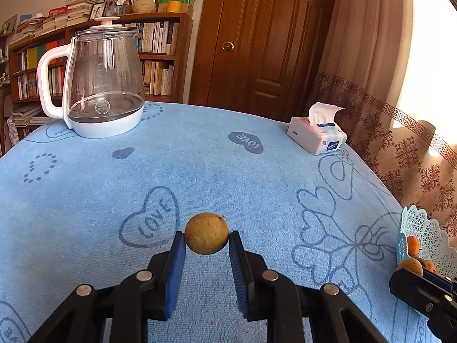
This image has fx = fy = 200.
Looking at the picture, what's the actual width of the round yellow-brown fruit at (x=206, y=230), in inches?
1.0 in
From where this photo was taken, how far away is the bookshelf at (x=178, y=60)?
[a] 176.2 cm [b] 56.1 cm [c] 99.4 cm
c
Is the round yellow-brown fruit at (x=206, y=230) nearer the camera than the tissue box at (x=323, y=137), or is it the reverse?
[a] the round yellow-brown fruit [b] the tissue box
a
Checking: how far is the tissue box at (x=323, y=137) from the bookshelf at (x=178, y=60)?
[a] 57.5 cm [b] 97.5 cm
b
